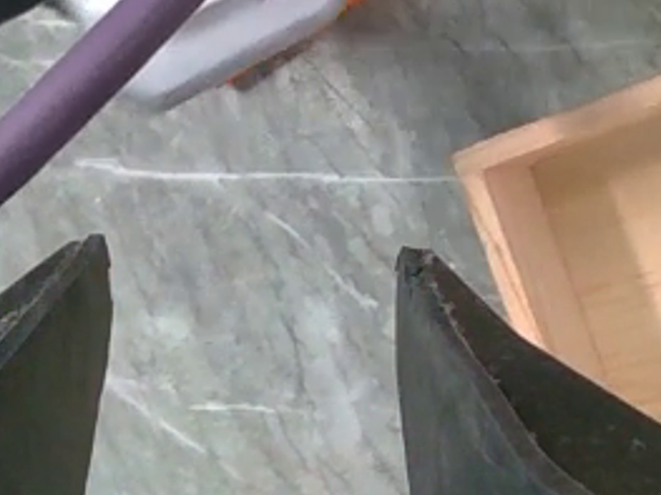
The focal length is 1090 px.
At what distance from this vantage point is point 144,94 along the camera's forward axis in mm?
168

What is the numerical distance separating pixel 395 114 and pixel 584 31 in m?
0.061

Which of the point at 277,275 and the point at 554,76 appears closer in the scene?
the point at 554,76

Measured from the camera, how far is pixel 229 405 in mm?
366

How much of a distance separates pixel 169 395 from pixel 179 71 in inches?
8.82

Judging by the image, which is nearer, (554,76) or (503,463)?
(503,463)

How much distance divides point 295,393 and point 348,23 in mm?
119

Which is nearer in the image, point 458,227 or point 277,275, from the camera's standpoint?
point 458,227

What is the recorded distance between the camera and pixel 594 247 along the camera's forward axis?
0.310 m

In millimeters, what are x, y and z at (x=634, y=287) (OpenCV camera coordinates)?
(83, 10, 306)

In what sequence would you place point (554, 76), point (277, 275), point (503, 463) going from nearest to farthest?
point (503, 463)
point (554, 76)
point (277, 275)

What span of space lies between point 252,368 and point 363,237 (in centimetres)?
5.9

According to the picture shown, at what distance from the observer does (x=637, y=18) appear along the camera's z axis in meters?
0.302

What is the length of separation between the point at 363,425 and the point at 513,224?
0.314 feet

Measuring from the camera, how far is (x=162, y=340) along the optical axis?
1.227 ft

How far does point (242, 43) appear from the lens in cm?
16.6

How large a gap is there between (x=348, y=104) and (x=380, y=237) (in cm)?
4.3

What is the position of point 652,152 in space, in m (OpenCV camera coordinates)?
(0.087, -0.027, 0.300)

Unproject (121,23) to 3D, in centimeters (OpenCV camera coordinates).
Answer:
(-2.7, -2.9, 13.7)

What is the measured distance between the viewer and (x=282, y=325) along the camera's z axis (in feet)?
1.164

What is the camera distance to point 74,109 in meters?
0.133

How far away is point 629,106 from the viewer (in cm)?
25.7

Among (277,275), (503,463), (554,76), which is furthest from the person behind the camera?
(277,275)
